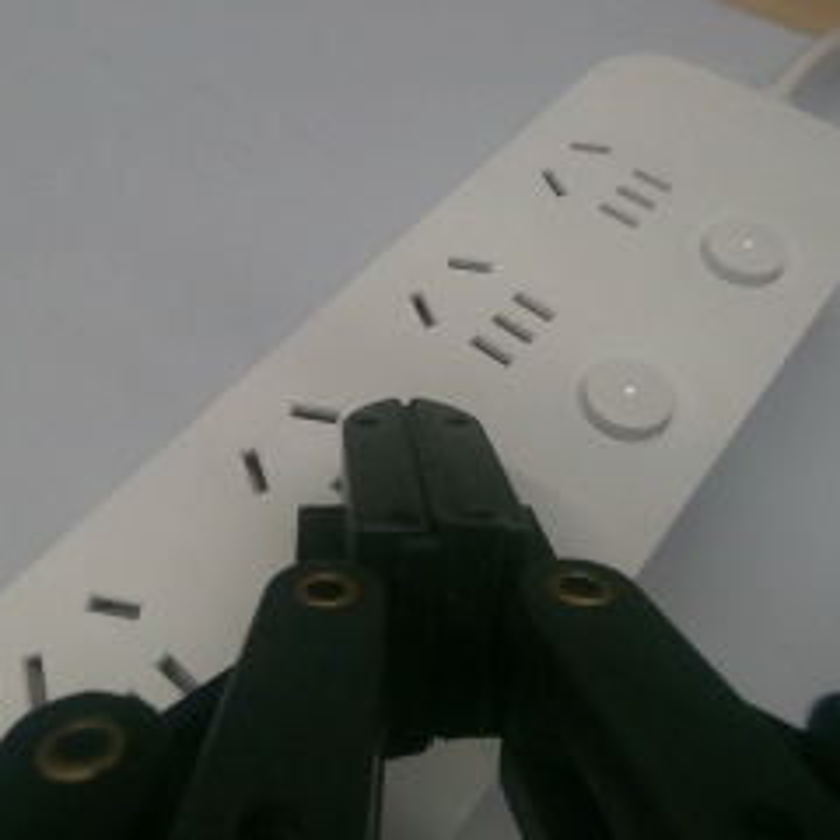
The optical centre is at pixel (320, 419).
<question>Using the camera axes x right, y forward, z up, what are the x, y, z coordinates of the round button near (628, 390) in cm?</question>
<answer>(5.0, 12.3, 0.5)</answer>
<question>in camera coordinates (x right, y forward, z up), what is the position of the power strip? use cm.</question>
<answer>(4.8, 13.5, 2.1)</answer>
